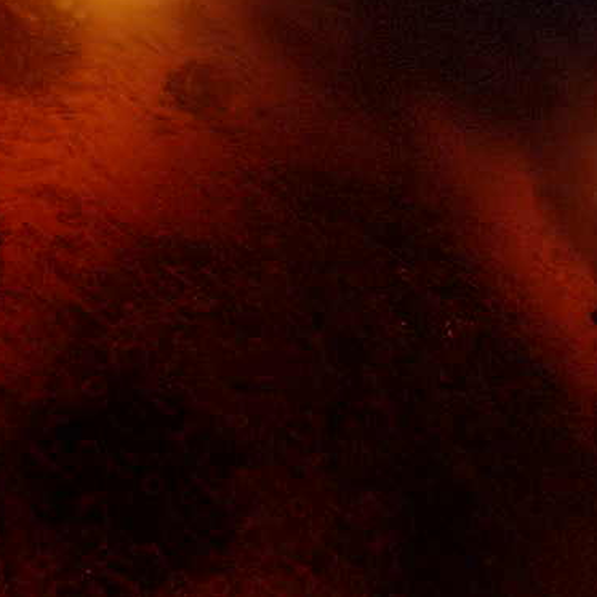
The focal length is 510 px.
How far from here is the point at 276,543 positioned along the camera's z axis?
15.8ft

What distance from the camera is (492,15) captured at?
534 inches

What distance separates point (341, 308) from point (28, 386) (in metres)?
3.56

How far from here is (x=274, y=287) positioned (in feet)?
20.1

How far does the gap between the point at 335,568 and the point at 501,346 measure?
3987mm

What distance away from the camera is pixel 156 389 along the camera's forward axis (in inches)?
194

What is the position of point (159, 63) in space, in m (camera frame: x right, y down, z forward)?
(-1.98, -3.36, 7.00)

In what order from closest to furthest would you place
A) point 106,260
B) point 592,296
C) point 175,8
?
1. point 106,260
2. point 175,8
3. point 592,296

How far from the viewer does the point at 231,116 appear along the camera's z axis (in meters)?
7.14

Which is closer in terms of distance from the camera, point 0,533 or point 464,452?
point 0,533

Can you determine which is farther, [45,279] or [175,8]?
[175,8]

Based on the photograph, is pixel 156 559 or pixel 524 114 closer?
pixel 156 559

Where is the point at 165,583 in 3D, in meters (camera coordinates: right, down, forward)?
(-1.08, 2.28, 4.29)

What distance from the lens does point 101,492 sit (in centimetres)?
435

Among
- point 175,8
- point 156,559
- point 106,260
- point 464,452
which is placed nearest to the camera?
point 156,559

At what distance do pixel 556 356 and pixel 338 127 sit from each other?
4854 mm

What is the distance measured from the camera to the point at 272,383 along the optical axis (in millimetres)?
5528

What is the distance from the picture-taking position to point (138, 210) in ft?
18.8

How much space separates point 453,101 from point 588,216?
11.8 feet

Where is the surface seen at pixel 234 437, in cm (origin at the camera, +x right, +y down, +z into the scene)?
(-63, 133, 508)

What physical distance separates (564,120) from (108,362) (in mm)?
12067

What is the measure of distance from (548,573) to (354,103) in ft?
23.6

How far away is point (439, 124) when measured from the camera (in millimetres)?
9576
